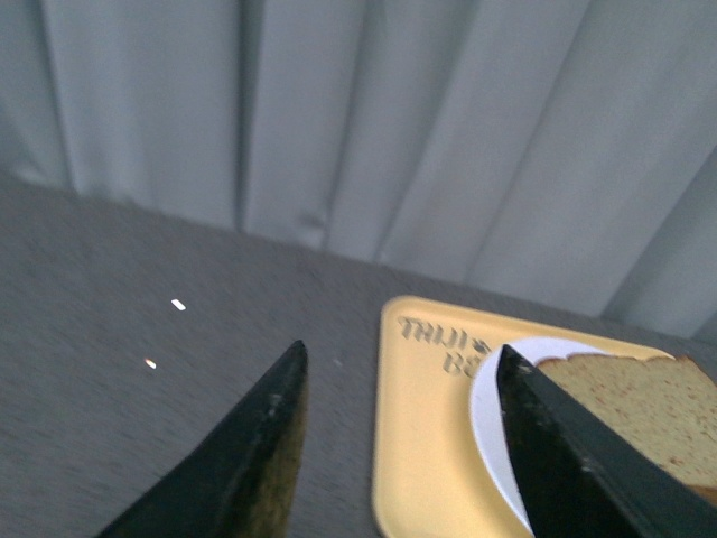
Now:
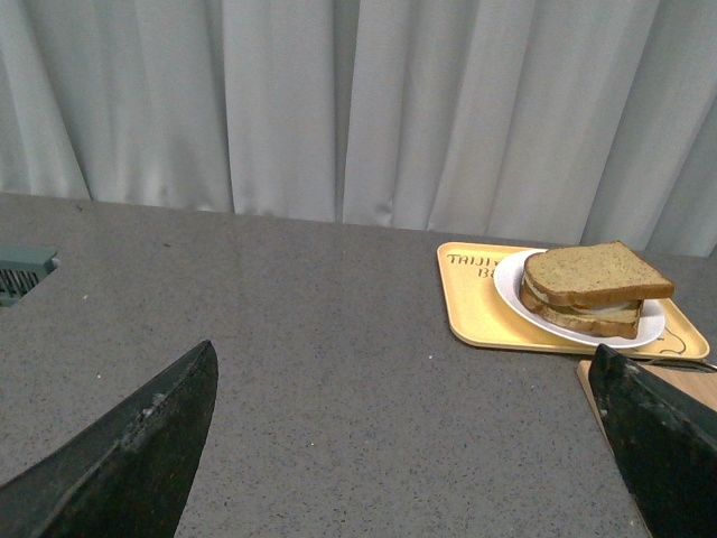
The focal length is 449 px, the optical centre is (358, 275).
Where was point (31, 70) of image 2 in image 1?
out of view
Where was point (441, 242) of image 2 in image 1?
[394, 293]
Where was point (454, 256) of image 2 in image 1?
[410, 321]
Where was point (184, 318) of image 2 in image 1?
out of view
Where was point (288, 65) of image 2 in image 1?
out of view
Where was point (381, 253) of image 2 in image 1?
[291, 302]
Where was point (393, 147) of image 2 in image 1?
[336, 125]
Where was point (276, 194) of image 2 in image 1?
[140, 172]
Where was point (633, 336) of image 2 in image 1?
out of view
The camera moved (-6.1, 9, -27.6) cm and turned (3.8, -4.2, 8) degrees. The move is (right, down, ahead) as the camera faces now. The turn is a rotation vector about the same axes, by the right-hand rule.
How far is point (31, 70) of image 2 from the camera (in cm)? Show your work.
In image 1: out of view, so can't triangulate
Depth ≈ 65.3 cm
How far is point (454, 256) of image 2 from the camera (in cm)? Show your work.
In image 1: (410, 321)
Lens distortion: small
Corrected for the turn = (410, 321) rotated by (-3.8, 4.2, -8) degrees = (452, 342)
Shift in y = 342 - 256 = 86 px
Pixels from centre = 342 - 275 = 67 px
Depth = (focal length * move down - pixels from centre * move ahead) / shift = (449 * 9 - 67 * (-27.6)) / 86 = (4041 - (-1849.2)) / 86 = 5890.2 / 86 = 68.5 cm
